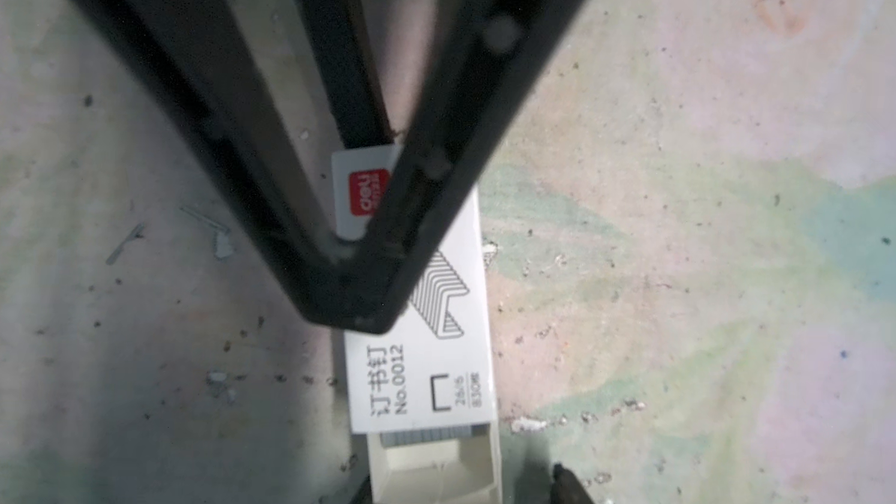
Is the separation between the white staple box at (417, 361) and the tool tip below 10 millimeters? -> Nope.
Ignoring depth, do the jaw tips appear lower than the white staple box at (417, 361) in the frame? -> Yep.
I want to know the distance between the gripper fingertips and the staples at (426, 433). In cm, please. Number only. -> 2.3
